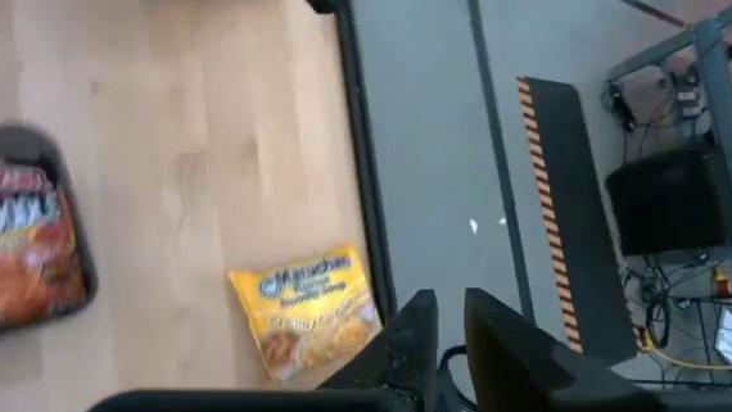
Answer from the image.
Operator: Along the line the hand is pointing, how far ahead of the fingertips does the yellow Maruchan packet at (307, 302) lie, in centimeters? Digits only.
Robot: 26
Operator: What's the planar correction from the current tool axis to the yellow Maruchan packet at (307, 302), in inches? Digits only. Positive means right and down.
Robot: (-4, 6)
